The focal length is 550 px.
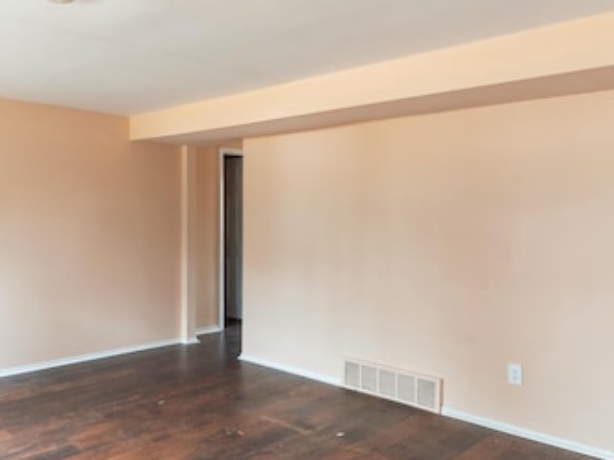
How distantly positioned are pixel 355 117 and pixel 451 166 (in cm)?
70

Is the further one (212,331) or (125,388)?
(212,331)

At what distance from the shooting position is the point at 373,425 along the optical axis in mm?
3523

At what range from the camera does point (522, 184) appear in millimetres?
3471

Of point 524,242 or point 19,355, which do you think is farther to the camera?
point 19,355

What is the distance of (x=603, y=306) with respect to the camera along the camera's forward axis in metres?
3.24

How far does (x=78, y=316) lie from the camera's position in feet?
15.0

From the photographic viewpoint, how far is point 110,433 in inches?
124

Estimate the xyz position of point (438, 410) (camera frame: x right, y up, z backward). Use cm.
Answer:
(85, -120, -378)

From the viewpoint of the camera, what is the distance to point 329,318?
4.39 meters

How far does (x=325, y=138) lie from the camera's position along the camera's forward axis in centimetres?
436

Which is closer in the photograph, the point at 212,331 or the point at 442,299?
the point at 442,299

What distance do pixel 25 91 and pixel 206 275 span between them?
285 cm

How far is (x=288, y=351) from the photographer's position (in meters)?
4.67

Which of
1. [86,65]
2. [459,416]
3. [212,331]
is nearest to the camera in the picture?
[86,65]

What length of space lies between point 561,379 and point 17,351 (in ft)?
12.7

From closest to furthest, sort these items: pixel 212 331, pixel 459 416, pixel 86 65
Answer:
pixel 86 65
pixel 459 416
pixel 212 331

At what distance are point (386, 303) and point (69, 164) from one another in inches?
111

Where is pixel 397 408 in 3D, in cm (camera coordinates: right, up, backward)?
(60, -122, -385)

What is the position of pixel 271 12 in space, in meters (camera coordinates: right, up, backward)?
(-0.16, 0.93, -2.36)

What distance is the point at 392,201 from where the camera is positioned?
399 cm

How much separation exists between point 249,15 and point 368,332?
2.56m

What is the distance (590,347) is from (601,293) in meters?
0.31
